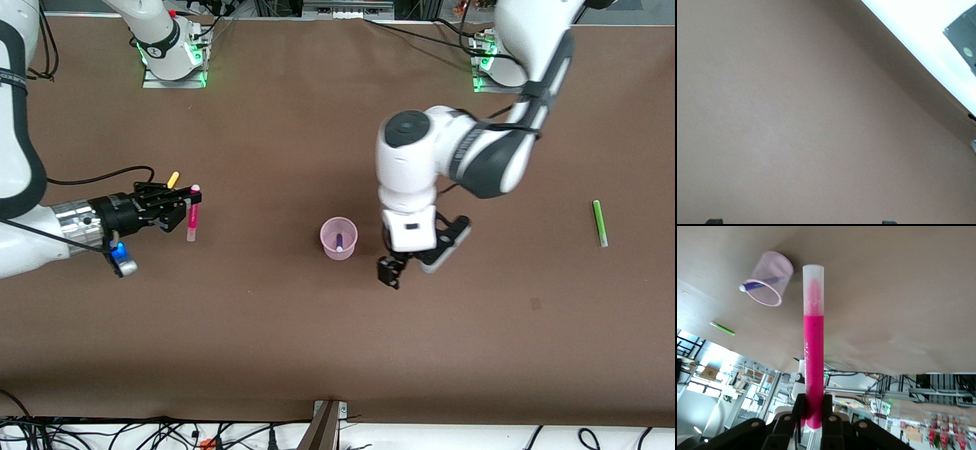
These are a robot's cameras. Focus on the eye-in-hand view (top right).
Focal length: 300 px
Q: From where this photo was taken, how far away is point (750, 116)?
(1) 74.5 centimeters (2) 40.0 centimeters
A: (2)
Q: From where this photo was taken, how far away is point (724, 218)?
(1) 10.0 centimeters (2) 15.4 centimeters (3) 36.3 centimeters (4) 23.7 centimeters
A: (3)
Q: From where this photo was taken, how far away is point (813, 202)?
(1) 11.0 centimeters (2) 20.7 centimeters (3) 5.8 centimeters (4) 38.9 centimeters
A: (4)
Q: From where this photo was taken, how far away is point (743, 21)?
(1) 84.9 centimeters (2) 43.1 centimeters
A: (2)
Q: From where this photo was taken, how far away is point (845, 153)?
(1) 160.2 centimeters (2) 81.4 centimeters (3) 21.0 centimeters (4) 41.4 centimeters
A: (4)
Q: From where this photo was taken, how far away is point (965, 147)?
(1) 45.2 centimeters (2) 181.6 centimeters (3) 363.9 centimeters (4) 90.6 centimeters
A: (1)
